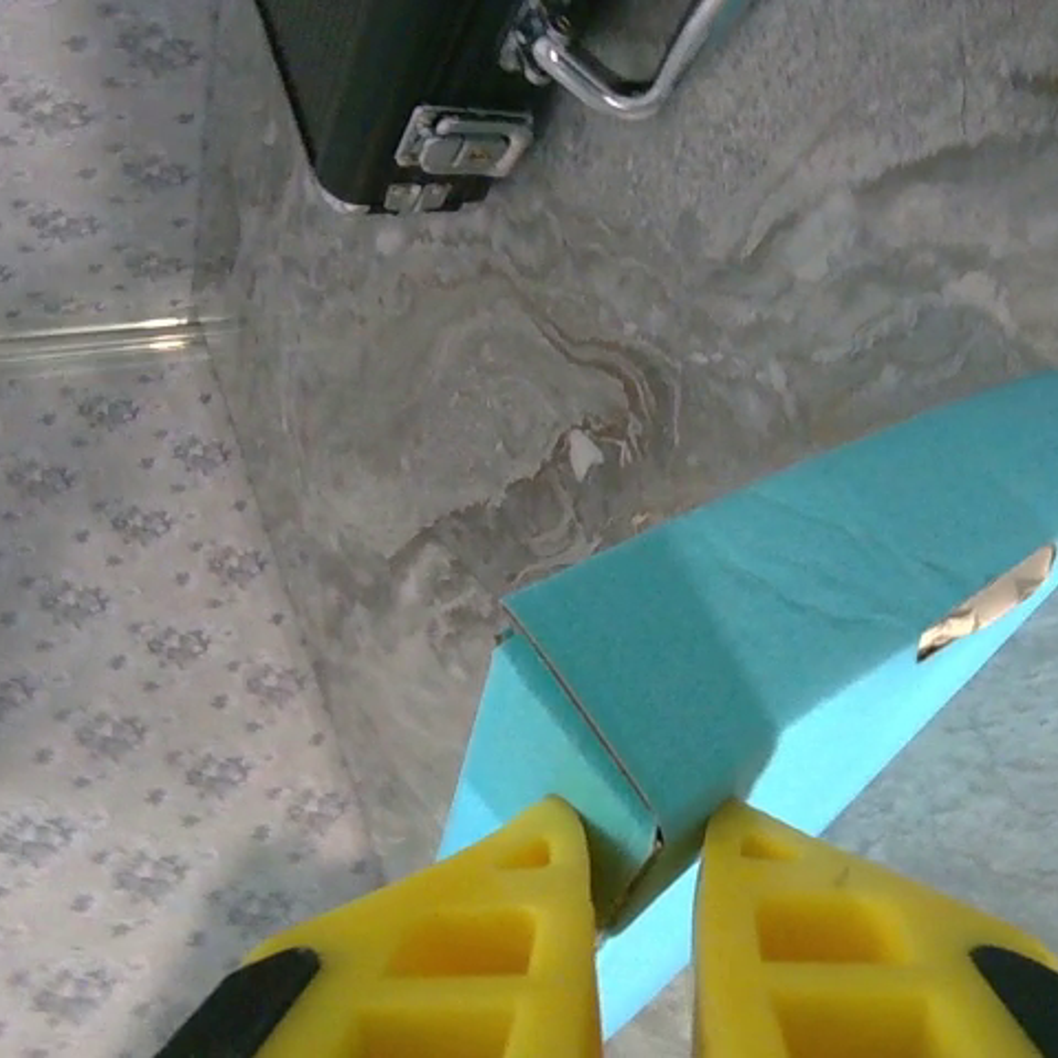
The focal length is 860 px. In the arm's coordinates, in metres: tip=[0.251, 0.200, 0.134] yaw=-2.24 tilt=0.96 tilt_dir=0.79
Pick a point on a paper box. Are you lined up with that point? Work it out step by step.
Paper box: pixel (812, 596)
Going straight down, the gripper lands at: (812, 771)
Gap right in the picture ≈ -0.003 m
Gap up in the picture ≈ 0.023 m
Picture right, in the arm's axes = (cos(yaw), sin(yaw)) = (cos(-2.24), sin(-2.24)) = (-0.620, -0.784)
Picture up, in the arm's axes = (-sin(yaw), cos(yaw)) = (0.784, -0.620)
Move = gap right × picture right + gap up × picture up = -0.003 × (-0.620, -0.784) + 0.023 × (0.784, -0.620) = (0.020, -0.012) m
New position = tip + move = (0.251, 0.200) + (0.020, -0.012) = (0.271, 0.188) m
Distance to move = √(0.020² + (-0.012)²) = 0.023 m
Lined up (within 0.02 m)? 0.023 ≥ 0.02, so no
